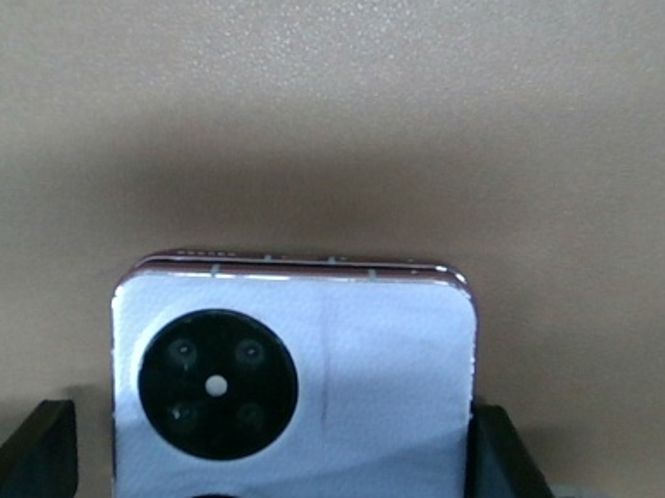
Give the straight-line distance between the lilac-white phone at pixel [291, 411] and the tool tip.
About 0.033 meters from the lilac-white phone at pixel [291, 411].

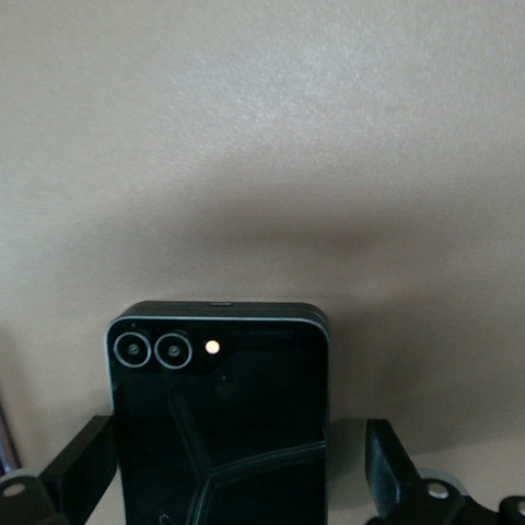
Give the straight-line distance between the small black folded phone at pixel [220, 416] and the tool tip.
About 0.033 meters from the small black folded phone at pixel [220, 416].

